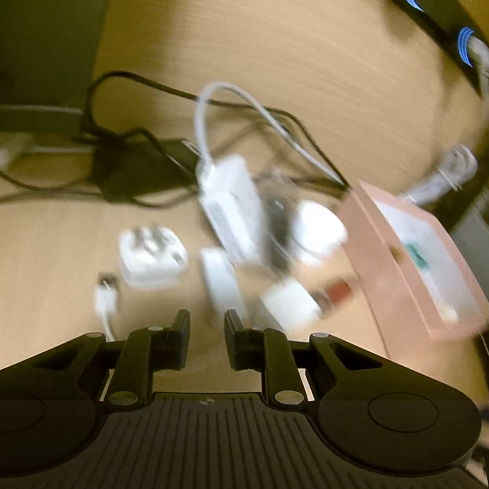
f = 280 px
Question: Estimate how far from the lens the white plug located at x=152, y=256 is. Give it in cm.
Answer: 18.7 centimeters.

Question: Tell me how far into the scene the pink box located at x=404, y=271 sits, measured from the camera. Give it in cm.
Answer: 21.0 centimeters.

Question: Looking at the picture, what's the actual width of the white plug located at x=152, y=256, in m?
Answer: 0.047 meters.

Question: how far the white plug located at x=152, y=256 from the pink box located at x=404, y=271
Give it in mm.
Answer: 220 millimeters.

